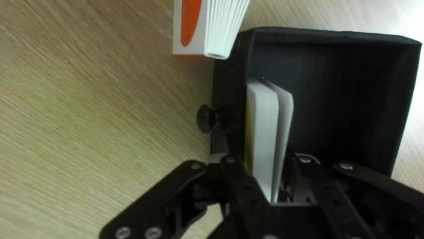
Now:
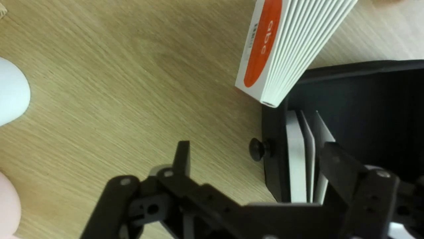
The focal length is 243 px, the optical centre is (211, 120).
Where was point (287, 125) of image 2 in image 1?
[248, 84]
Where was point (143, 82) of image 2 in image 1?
[55, 14]
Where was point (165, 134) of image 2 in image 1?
[84, 93]
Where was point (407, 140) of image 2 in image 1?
[351, 125]
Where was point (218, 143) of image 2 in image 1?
[157, 112]
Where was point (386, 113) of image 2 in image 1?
[335, 95]
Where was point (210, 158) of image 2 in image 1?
[146, 131]
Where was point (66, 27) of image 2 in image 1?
out of view
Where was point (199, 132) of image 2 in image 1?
[133, 96]
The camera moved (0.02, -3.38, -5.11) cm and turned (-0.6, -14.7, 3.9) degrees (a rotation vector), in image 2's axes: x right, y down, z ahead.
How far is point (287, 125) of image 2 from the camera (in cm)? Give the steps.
Match in image 1: (248, 84)
Lens distortion: small
Corrected for the turn = (248, 84) rotated by (0.6, 14.7, -3.9) degrees = (313, 74)
Shift in y = 74 - 125 = -51 px
Pixels from centre = 74 - 120 = -46 px
Depth = (focal length * move down - pixels from centre * move ahead) / shift = (243 * (-3.38) - (-46) * (-5.11)) / (-51) = (-821.34 - 235.06) / (-51) = -1056.4 / (-51) = 20.7 cm
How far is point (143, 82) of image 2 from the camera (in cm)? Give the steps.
Match in image 1: (55, 14)
Lens distortion: small
Corrected for the turn = (55, 14) rotated by (0.6, 14.7, -3.9) degrees = (126, 31)
Shift in y = 31 - 82 = -51 px
Pixels from centre = 31 - 120 = -89 px
Depth = (focal length * move down - pixels from centre * move ahead) / shift = (243 * (-3.38) - (-89) * (-5.11)) / (-51) = (-821.34 - 454.79) / (-51) = -1276.13 / (-51) = 25.0 cm
